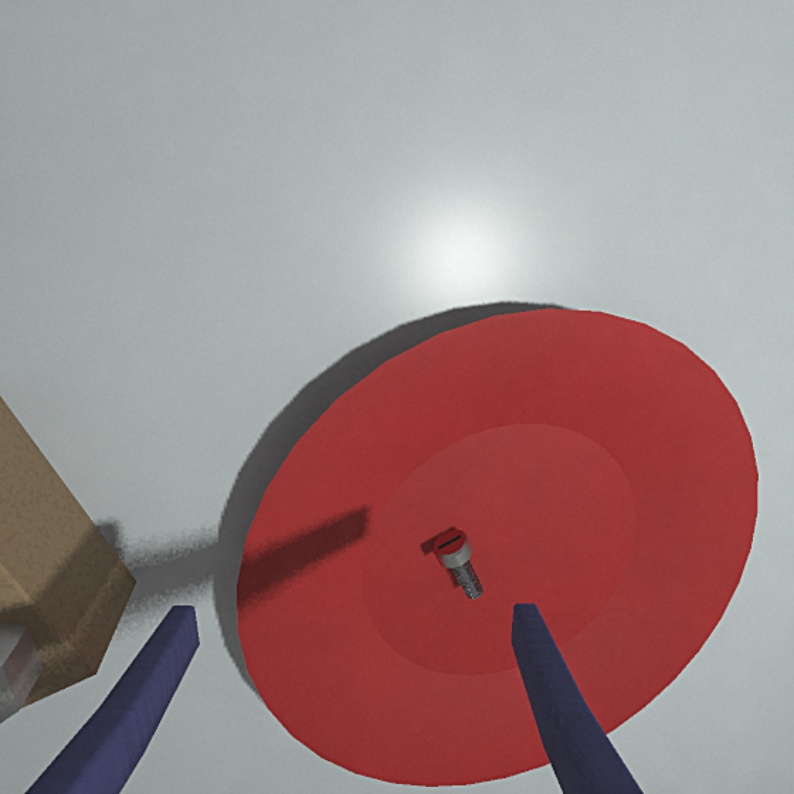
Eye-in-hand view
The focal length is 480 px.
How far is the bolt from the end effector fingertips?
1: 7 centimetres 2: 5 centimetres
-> 1
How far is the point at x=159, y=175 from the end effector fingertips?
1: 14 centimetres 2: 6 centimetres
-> 1
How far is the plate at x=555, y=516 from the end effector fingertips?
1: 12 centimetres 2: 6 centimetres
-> 1
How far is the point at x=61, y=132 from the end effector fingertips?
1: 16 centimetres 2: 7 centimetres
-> 1
